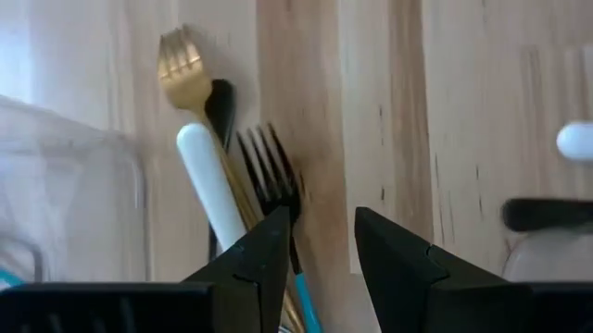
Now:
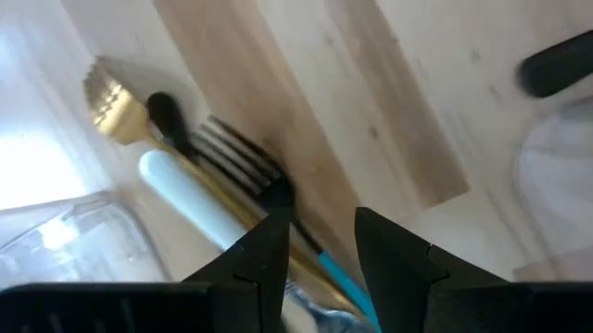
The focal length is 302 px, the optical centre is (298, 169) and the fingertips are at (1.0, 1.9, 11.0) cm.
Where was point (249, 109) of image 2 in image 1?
[294, 130]
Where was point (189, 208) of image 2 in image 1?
[202, 184]
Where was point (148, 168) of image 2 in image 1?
[184, 137]
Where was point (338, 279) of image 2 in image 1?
[302, 301]
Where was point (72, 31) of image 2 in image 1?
out of view
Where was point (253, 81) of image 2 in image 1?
[307, 111]
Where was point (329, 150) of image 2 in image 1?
[343, 192]
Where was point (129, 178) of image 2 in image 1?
[156, 135]
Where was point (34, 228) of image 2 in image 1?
[33, 138]
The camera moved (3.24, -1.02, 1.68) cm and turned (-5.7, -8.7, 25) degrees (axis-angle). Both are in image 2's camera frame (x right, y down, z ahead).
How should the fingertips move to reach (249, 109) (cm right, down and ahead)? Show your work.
Same point in image 1: (294, 130)
Lens distortion: small
Corrected for the turn = (294, 130) rotated by (5.7, 8.7, -25) degrees = (316, 95)
Shift in x = 316 − 249 = 67 px
Pixels from centre = 316 − 298 = 18 px
Depth = (focal length × move right − pixels from centre × move ahead) / shift = (302 × 3.24 − 18 × 1.68) / 67 = (978.48 − 30.24) / 67 = 948.24 / 67 = 14.2 cm
Right of the camera = (x − centre x) × depth / focal length = (249 − 298) × 14.2 / 302 = -2.3 cm
Down from the camera = (y − centre y) × depth / focal length = (109 − 169) × 14.2 / 302 = -2.8 cm
From the fingertips = (right, down, depth) − fingertips = (-2.3, -2.8, 14.2) − (1.0, 1.9, 11.0) = (-3.3, -4.7, 3.2) cm
Between the fingers? no
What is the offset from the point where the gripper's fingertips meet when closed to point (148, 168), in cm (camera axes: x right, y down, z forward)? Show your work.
Same point in image 1: (184, 137)
Lens distortion: small
Corrected for the turn = (184, 137) rotated by (5.7, 8.7, -25) degrees = (223, 149)
Shift in x = 223 − 148 = 75 px
Pixels from centre = 223 − 298 = -75 px
Depth = (focal length × move right − pixels from centre × move ahead) / shift = (302 × 3.24 − (-75) × 1.68) / 75 = (978.48 − (-126)) / 75 = 1104.48 / 75 = 14.7 cm
Right of the camera = (x − centre x) × depth / focal length = (148 − 298) × 14.7 / 302 = -7.3 cm
Down from the camera = (y − centre y) × depth / focal length = (168 − 169) × 14.7 / 302 = 0.0 cm
From the fingertips = (right, down, depth) − fingertips = (-7.3, 0.0, 14.7) − (1.0, 1.9, 11.0) = (-8.3, -1.9, 3.7) cm
Between the fingers? no
